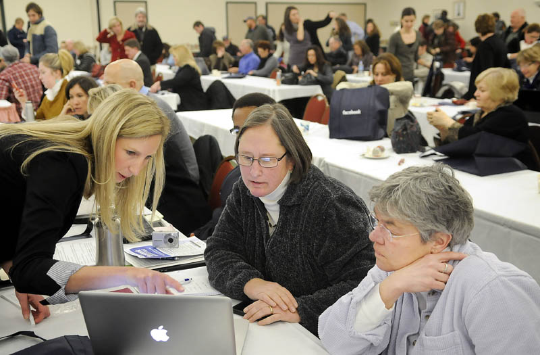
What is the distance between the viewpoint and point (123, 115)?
152cm

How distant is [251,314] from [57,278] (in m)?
0.52

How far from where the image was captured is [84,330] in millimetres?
1462

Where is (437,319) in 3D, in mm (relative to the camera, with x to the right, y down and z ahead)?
(369, 313, 1212)

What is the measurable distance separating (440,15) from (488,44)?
9.71 metres

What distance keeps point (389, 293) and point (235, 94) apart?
621cm

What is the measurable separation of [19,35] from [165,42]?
457 centimetres

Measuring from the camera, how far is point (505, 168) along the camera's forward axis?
9.66 feet

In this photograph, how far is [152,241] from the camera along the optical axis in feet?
6.87

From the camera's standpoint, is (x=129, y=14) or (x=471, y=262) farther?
(x=129, y=14)

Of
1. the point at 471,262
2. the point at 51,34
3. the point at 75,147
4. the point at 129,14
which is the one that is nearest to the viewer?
the point at 471,262

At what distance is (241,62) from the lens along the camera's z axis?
9.12m

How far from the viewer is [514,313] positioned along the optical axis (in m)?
1.08

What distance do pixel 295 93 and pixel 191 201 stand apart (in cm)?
404

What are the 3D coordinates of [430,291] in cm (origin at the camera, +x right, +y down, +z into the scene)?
(37, 27, 128)

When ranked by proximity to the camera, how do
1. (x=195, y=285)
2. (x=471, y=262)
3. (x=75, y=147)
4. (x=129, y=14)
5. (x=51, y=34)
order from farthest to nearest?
1. (x=129, y=14)
2. (x=51, y=34)
3. (x=195, y=285)
4. (x=75, y=147)
5. (x=471, y=262)

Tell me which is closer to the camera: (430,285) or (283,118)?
(430,285)

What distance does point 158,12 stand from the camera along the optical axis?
51.1 feet

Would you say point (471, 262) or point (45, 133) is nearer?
point (471, 262)

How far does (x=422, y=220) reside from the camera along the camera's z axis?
3.93ft

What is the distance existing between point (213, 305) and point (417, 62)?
7747 mm

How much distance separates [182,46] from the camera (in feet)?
22.9

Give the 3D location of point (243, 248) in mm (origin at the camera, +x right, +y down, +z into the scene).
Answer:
(-89, 238, 1839)
